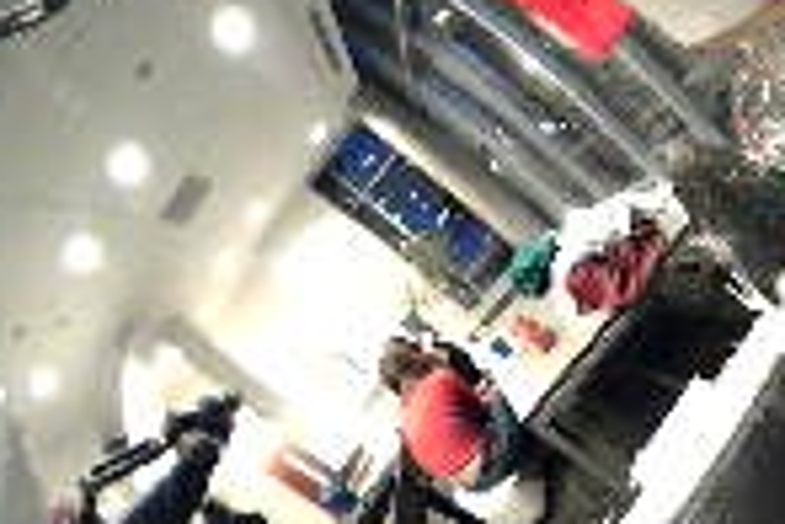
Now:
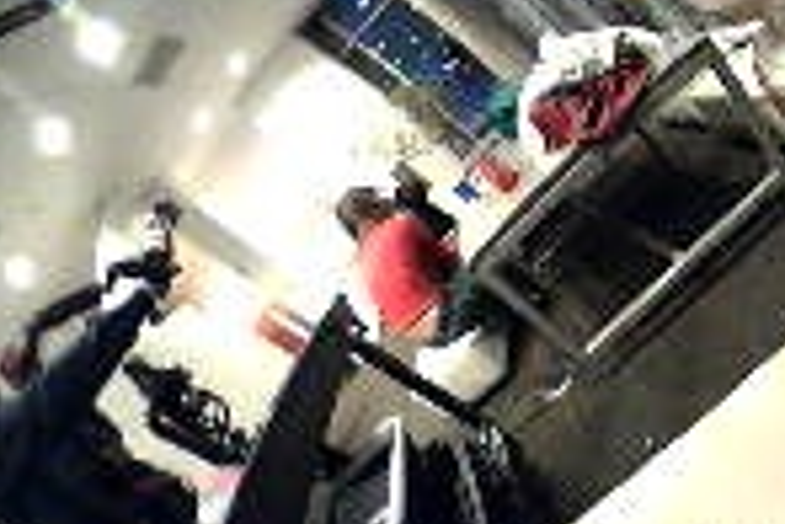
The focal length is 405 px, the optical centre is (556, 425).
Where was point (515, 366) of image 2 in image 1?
[552, 507]
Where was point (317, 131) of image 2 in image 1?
[331, 279]
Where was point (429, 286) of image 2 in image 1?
[474, 436]
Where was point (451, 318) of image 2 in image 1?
[496, 463]
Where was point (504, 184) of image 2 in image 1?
[544, 345]
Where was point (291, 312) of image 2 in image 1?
[307, 456]
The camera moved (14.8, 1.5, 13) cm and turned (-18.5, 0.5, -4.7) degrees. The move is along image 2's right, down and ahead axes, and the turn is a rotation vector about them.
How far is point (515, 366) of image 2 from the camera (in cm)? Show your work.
Same point in image 1: (552, 507)
Lens distortion: small
With the camera's turn undone = (552, 507) rotated by (18.5, -0.5, 4.7) degrees = (547, 374)
Disparity in x = 547 - 515 = 32 px
Pixels from centre = 547 - 556 = -9 px
Depth = (focal length * move right - pixels from centre * move ahead) / disparity = (405 * 14.8 - (-9) * 13) / 32 = (5994 - (-117)) / 32 = 6111 / 32 = 191.0 cm
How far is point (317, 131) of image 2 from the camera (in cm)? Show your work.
Same point in image 1: (331, 279)
Lens distortion: too large to triangulate
Estimated depth ~ 426.2 cm
